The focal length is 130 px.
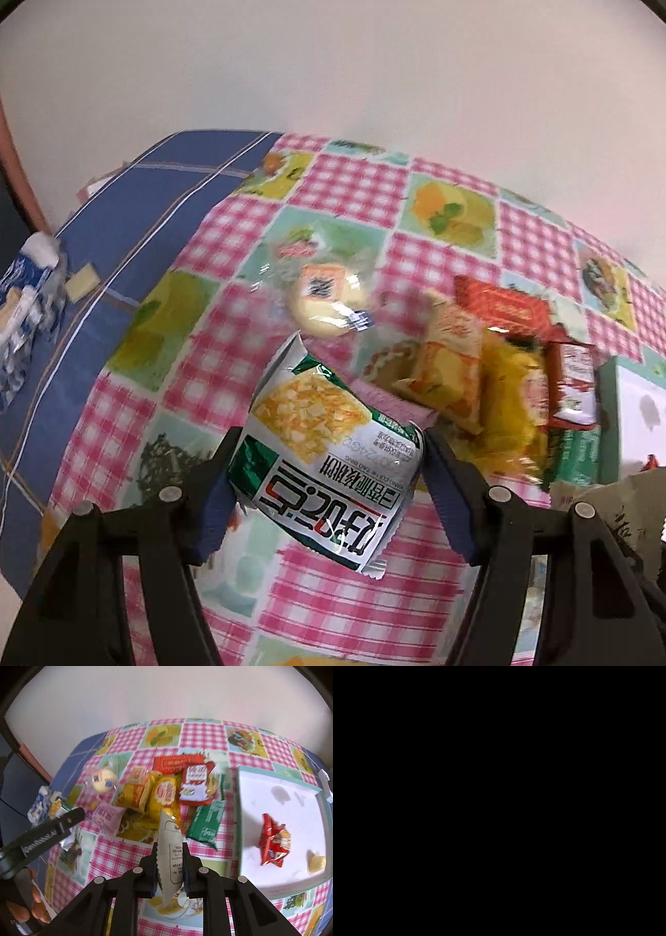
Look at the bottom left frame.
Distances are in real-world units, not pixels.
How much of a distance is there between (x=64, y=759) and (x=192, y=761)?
947 millimetres

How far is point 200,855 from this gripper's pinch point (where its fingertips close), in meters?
0.078

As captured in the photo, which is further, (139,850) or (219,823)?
(139,850)

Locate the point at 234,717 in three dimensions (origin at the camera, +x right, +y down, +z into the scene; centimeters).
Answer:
(21.6, -31.0, 29.4)

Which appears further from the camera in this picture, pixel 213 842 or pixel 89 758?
pixel 89 758

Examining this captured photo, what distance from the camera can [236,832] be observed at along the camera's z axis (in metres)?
0.187

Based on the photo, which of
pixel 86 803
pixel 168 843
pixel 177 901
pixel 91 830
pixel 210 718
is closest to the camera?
pixel 168 843

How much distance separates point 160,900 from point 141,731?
1.504 feet

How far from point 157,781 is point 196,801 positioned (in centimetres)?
7.8

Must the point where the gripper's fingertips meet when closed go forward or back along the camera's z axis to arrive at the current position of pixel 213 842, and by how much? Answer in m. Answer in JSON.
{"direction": "forward", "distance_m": 0.036}

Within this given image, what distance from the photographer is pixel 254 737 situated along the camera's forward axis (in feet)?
0.879

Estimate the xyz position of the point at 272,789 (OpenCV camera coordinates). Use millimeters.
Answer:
(216, -47, 199)

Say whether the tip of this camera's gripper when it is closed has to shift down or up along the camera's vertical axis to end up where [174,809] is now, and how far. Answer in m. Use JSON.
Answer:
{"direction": "up", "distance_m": 0.040}

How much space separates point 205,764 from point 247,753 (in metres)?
0.165

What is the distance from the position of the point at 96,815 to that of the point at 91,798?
101 millimetres

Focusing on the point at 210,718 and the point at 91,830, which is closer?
the point at 91,830

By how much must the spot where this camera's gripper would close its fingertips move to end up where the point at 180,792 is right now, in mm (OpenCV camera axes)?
(16, -66, 56)

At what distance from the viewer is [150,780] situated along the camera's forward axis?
0.230 metres

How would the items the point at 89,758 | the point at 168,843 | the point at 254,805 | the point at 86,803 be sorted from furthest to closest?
the point at 89,758 > the point at 86,803 > the point at 254,805 > the point at 168,843

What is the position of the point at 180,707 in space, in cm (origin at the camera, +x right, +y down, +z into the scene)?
(4.0, -34.7, 31.6)

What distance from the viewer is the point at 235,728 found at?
0.289 m

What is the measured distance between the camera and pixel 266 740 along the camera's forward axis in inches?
10.17

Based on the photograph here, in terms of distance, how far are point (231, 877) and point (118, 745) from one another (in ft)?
1.504

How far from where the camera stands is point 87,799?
0.921ft

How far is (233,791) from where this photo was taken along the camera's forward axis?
22.0cm

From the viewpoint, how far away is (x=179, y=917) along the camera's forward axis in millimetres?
144

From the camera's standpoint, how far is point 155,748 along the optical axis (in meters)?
0.312
